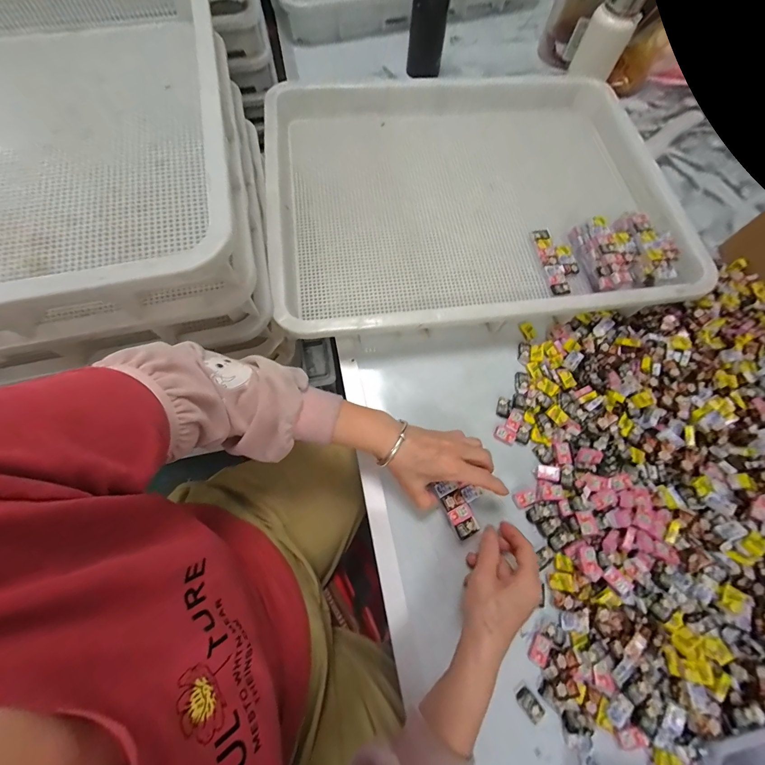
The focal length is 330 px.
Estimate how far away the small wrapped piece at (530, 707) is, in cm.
34.7
